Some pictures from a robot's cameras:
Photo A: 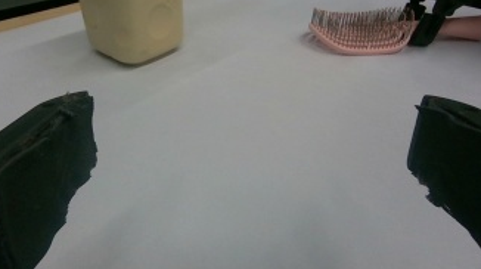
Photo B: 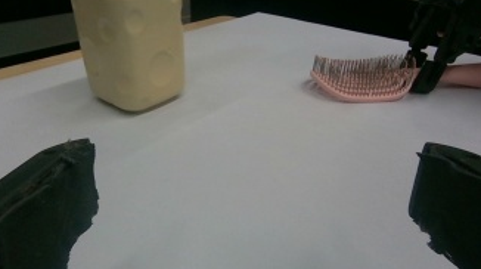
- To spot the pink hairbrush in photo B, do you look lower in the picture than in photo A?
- yes
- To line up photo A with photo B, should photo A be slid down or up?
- down
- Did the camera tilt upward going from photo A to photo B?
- yes
